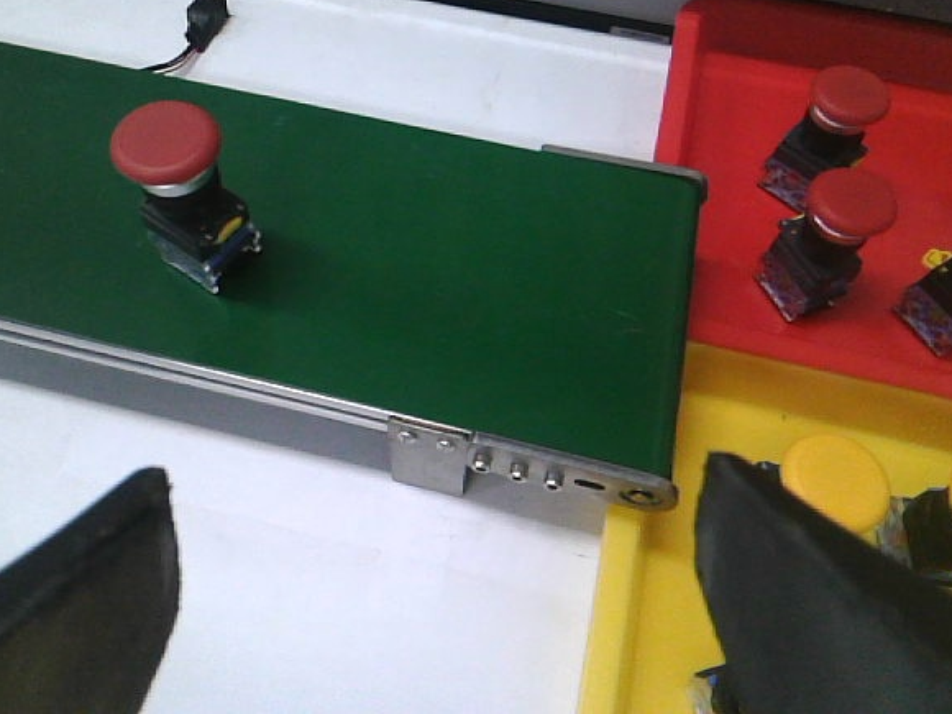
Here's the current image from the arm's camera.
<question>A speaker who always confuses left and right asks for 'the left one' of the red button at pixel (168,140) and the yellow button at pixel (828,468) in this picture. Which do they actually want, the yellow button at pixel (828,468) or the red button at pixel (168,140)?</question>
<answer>The yellow button</answer>
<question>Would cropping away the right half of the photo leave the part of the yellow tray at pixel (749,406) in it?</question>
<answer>No</answer>
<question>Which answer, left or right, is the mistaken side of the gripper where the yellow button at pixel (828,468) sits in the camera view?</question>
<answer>Left</answer>
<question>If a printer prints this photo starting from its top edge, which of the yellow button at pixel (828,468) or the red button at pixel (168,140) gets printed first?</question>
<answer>The red button</answer>
